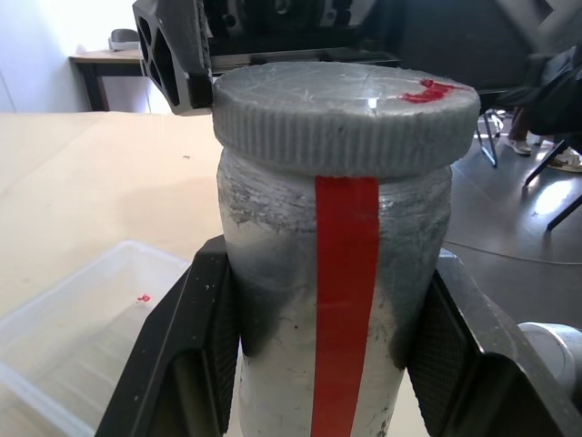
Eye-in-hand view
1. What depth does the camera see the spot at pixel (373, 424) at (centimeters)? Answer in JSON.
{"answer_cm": 8.3}
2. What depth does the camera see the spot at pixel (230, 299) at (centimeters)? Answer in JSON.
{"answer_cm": 7.4}
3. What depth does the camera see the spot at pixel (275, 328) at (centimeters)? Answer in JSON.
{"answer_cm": 6.9}
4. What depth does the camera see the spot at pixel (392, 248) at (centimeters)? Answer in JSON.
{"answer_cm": 5.9}
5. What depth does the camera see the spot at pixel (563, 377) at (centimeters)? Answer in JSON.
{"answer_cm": 33.3}
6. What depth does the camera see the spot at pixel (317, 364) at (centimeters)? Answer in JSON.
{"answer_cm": 6.9}
